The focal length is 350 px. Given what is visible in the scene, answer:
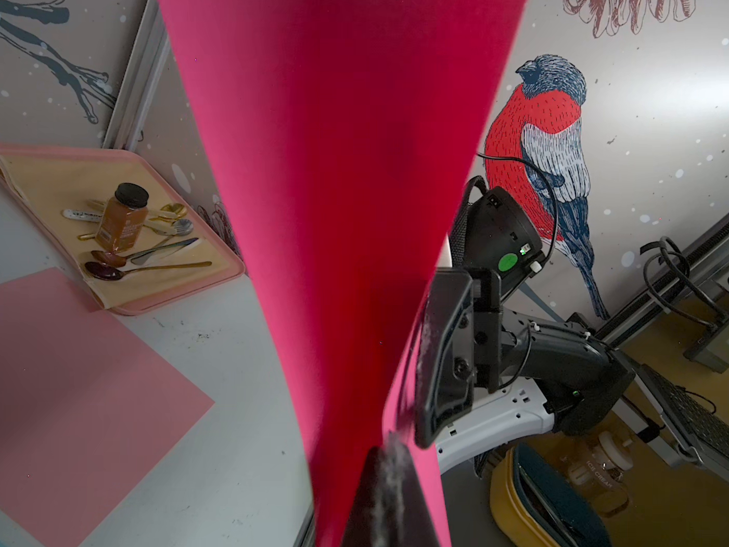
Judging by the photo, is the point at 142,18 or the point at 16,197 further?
the point at 142,18

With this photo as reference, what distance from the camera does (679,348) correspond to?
64.4 centimetres

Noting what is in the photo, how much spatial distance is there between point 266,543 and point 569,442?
67.1 centimetres

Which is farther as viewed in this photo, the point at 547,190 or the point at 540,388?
the point at 547,190

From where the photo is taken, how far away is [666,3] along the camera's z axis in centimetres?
47.5

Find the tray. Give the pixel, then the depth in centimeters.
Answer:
[49, 154], 65.4 centimeters

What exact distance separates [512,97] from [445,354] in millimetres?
575

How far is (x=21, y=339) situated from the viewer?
0.450 meters

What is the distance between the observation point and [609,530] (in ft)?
2.539

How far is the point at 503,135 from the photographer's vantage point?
0.595m

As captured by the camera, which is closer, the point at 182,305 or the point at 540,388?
the point at 540,388

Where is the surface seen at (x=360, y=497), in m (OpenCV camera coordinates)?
(-0.001, 0.044, 0.075)

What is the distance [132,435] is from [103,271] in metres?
0.245

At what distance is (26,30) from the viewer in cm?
56.7

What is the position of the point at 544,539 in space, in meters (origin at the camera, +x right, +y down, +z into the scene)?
(0.316, 0.435, 0.612)

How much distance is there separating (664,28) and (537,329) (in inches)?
19.34

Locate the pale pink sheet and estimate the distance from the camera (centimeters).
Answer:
[39, 388], 42.7 centimeters

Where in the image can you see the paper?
[346,172]

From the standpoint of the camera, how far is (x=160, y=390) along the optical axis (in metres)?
0.501

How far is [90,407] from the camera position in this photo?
0.443m
